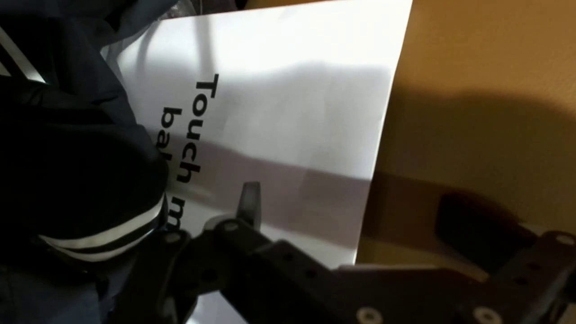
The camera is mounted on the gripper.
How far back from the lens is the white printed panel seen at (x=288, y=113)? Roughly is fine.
0.19 m
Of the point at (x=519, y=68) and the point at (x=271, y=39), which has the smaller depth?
the point at (x=519, y=68)
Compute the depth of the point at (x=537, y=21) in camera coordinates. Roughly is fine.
0.14 m
